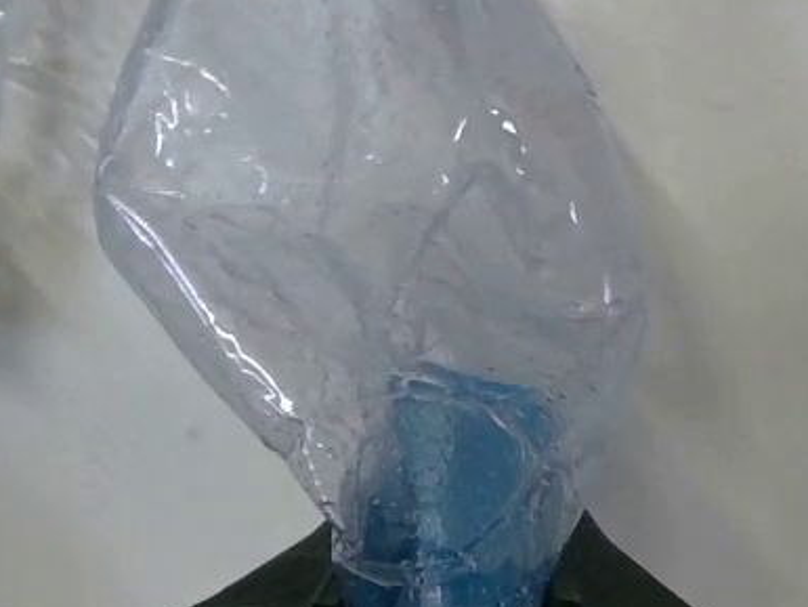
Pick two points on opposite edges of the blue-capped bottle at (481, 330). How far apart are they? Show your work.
Physical size ~ 9.9 cm
Opposite edges: (251, 430), (639, 263)
Size in pixels = sqrt((639 - 251)**2 + (430 - 263)**2) = 422 px
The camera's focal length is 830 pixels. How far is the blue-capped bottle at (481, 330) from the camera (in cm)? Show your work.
Depth = focal length * physical size / size in pixels = 830 * 9.9 / 422 = 19.5 cm
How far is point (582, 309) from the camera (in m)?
0.18
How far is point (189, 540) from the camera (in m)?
0.21
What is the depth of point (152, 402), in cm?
20.3
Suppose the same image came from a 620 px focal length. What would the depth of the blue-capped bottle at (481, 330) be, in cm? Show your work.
Depth = focal length * physical size / size in pixels = 620 * 9.9 / 422 = 14.5 cm
